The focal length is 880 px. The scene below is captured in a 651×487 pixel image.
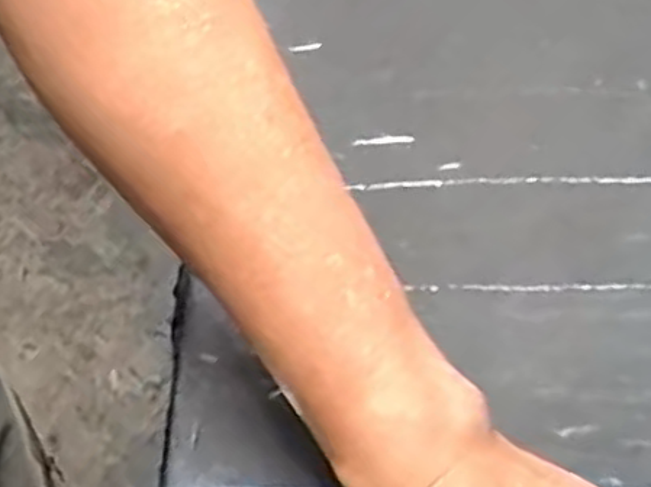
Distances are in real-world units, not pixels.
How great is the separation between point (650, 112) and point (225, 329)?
0.249m

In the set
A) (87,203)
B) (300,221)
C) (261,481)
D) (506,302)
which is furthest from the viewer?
(87,203)

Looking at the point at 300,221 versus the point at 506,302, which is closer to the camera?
the point at 300,221

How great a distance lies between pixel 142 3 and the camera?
26.3cm

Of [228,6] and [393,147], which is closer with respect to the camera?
[228,6]

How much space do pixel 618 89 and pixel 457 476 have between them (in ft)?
0.886

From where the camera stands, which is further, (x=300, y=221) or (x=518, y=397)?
(x=518, y=397)

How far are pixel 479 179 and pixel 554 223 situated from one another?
0.042 meters

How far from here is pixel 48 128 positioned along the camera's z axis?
1719 millimetres

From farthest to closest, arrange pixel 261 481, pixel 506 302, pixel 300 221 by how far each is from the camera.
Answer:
pixel 506 302, pixel 261 481, pixel 300 221

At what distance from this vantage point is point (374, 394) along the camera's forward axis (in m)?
0.285

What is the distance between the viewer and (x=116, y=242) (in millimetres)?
1509

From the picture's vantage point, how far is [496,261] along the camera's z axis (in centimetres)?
40.6

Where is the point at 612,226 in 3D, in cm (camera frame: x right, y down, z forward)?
(13.0, -0.9, 41.8)

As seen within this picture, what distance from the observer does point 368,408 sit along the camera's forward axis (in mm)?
284

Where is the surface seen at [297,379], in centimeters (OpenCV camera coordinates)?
(-0.9, 4.3, 29.0)

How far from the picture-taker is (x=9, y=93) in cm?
180.9

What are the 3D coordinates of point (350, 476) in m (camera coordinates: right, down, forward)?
(0.007, 0.073, 0.292)

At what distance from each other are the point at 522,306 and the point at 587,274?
0.033 metres

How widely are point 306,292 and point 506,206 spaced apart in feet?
0.584

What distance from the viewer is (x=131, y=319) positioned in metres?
1.436

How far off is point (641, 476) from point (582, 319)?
70mm

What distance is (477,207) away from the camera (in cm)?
42.8
